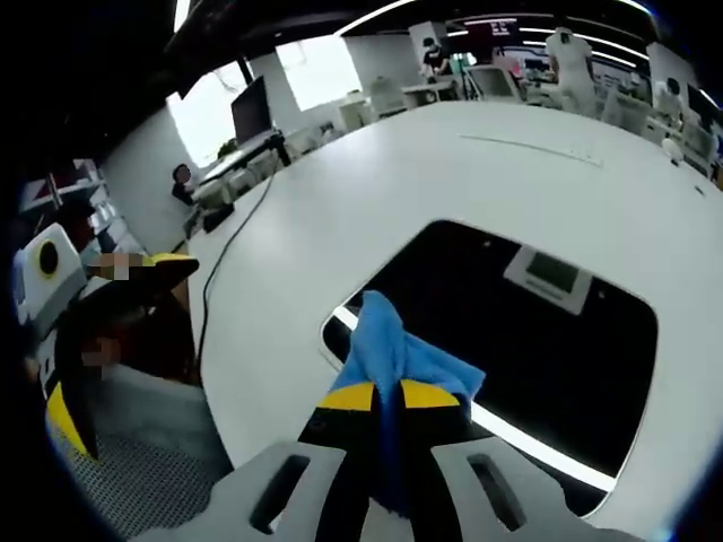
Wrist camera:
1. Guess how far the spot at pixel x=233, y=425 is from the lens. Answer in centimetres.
13.3 cm.
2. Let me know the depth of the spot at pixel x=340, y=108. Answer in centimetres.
334.5 cm.
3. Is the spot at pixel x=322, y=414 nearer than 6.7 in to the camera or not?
Yes.
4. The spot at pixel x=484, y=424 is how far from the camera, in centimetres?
9.7 cm.
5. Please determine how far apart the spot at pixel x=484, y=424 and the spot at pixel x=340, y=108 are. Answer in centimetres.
445.3 cm.
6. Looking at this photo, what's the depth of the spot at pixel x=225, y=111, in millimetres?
2856 mm.
